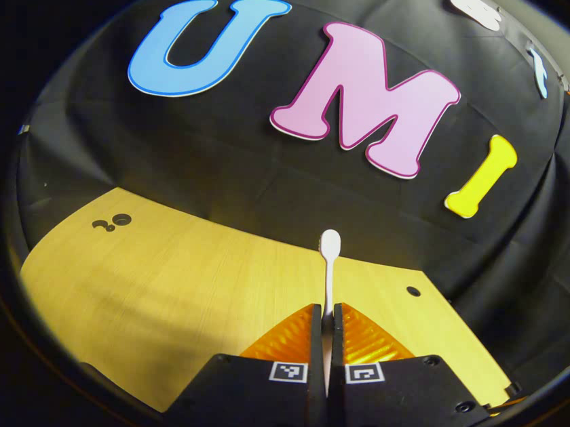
Say the depth of the spot at column 250, row 358.
roughly 70 millimetres

what depth is the spot at column 344, row 113 at
roughly 376 millimetres

Is the spot at column 281, row 184 in excess of 200 millimetres from the lens? (yes/no)
yes

